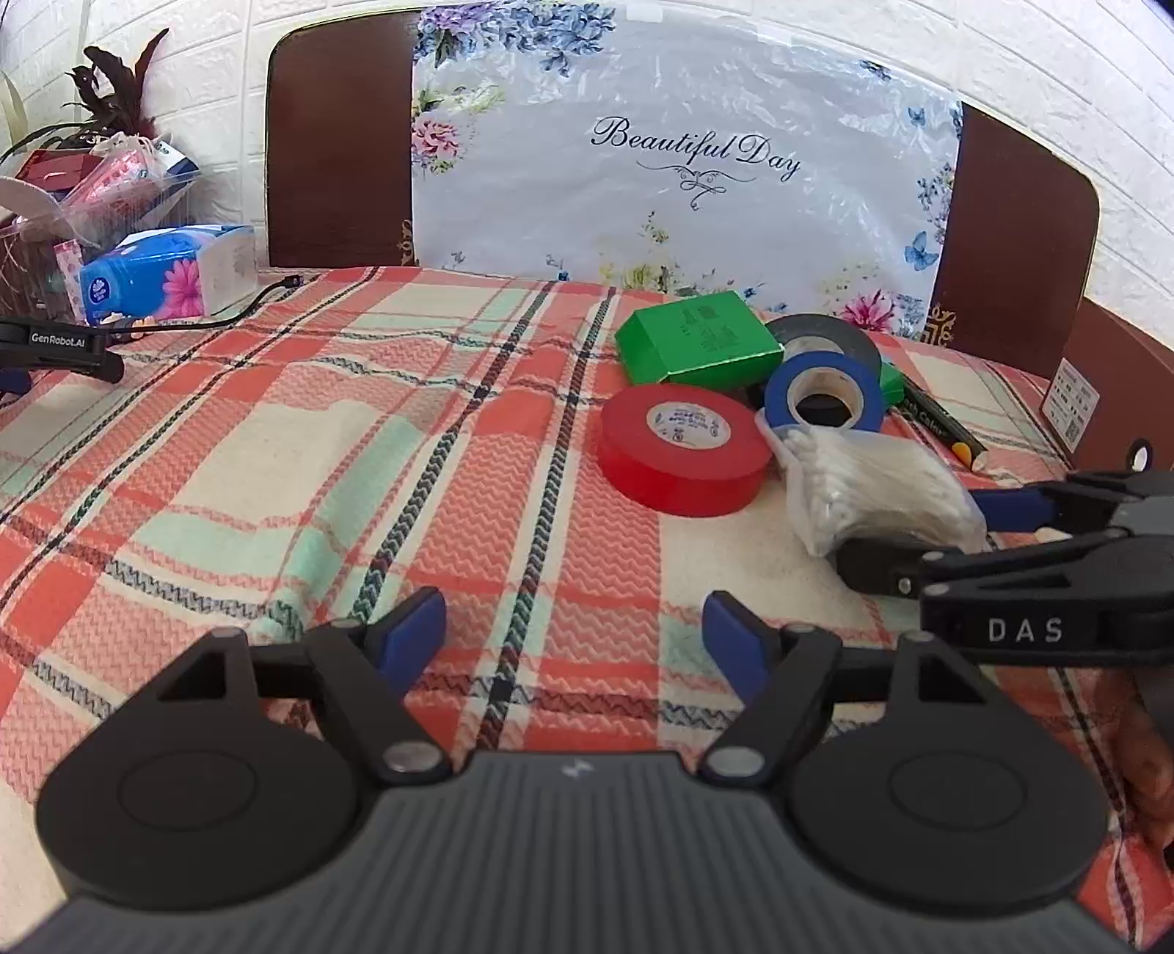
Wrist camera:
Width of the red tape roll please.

6.7 centimetres.

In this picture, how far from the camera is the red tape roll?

20.1 centimetres.

